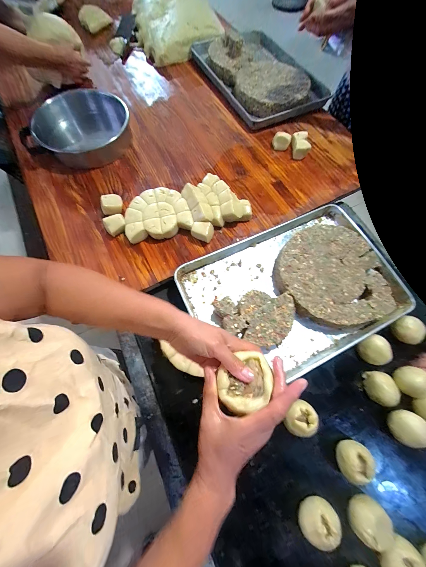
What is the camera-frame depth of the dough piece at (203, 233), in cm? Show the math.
Edges: (190, 232), (214, 232)
Actual size across the view ≈ 7.3 cm
Size in the image = 214 − 190 = 24 px
Focal length ≈ 210 px
Distance = focal length × actual size / size in the image = 210 × 7.3 / 24 = 63.9 cm
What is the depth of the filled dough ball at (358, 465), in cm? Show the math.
Edges: (355, 440), (355, 485)
Actual size across the view ≈ 10.4 cm
Size in the image = 485 − 440 = 45 px
Distance = focal length × actual size / size in the image = 210 × 10.4 / 45 = 48.5 cm
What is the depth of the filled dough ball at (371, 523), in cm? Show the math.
Edges: (350, 499), (391, 546)
Actual size across the view ≈ 13.4 cm
Size in the image = √((391 − 350)² + (546 − 499)²) = 62 px
Distance = focal length × actual size / size in the image = 210 × 13.4 / 62 = 45.4 cm
